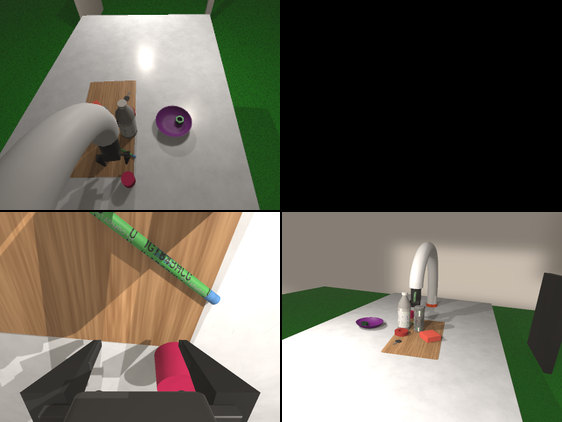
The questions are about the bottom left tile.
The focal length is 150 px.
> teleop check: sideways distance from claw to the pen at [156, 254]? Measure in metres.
0.012 m right
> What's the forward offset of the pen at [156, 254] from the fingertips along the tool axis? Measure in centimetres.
1.0 cm
